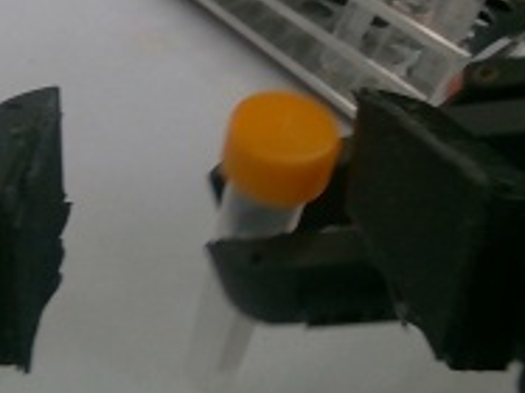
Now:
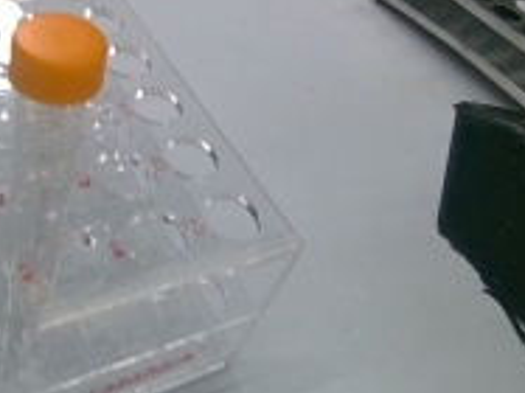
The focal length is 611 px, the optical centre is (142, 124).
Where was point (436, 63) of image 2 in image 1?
[177, 13]
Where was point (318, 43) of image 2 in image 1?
[51, 13]
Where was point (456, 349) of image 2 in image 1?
[151, 311]
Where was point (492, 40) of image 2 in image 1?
out of view
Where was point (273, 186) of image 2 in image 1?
out of view
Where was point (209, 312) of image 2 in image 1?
out of view
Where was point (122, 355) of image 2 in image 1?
out of view
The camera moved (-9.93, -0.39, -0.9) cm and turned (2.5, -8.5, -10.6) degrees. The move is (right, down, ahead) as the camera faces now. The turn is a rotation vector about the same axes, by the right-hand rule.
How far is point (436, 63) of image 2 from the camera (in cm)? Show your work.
Match in image 1: (177, 13)
Lens distortion: small
With the camera's turn undone = (177, 13) rotated by (-2.5, 8.5, 10.6) degrees = (286, 55)
Shift in x = 286 - 436 = -150 px
Pixels from centre = 286 - 142 = 144 px
Depth = (focal length · move right - pixels from centre · move ahead) / shift = (611 · (-9.93) - 144 · (-0.9)) / (-150) = (-6067.23 - (-129.6)) / (-150) = -5937.63 / (-150) = 39.6 cm
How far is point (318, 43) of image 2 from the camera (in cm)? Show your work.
Match in image 1: (51, 13)
Lens distortion: small
With the camera's turn undone = (51, 13) rotated by (-2.5, 8.5, 10.6) degrees = (161, 35)
Shift in x = 161 - 318 = -157 px
Pixels from centre = 161 - 142 = 19 px
Depth = (focal length · move right - pixels from centre · move ahead) / shift = (611 · (-9.93) - 19 · (-0.9)) / (-157) = (-6067.23 - (-17.1)) / (-157) = -6050.13 / (-157) = 38.5 cm
